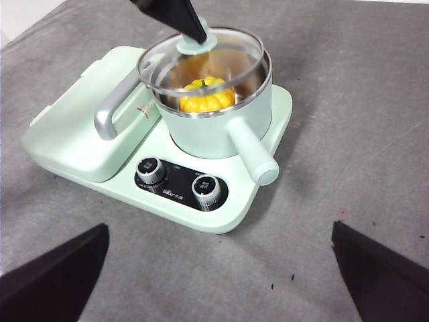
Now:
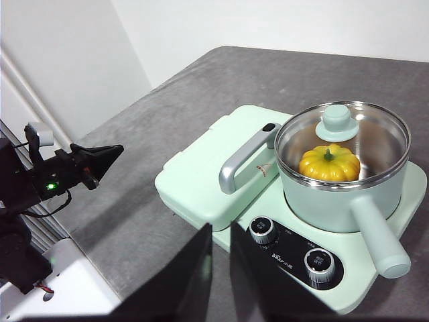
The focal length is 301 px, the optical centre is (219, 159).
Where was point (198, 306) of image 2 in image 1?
on the gripper
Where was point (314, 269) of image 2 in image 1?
[202, 194]
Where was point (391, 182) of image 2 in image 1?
[258, 102]
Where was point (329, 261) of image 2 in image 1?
[214, 183]
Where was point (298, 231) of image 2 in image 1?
[186, 164]
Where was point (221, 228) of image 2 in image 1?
[108, 177]
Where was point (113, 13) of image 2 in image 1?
out of view
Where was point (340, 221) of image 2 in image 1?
[220, 147]
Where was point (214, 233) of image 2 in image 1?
[101, 184]
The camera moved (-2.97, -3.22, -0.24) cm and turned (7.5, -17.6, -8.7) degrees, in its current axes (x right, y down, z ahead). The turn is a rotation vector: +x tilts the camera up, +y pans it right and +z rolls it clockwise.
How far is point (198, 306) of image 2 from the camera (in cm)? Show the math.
In image 1: it moves with the camera, so can't triangulate
Depth by eye ≈ 8.9 cm
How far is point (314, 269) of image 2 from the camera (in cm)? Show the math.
In image 1: (202, 194)
Lens distortion: small
Corrected for the turn = (202, 194) rotated by (-7.5, 17.6, 8.7) degrees = (288, 241)
Parallax in y = 241 - 269 = -28 px
Pixels from centre = 241 - 159 = 82 px
Depth = (focal length * move down - pixels from centre * move ahead) / parallax = (301 * (-3.22) - 82 * (-0.24)) / (-28) = (-969.22 - (-19.68)) / (-28) = -949.54 / (-28) = 33.9 cm
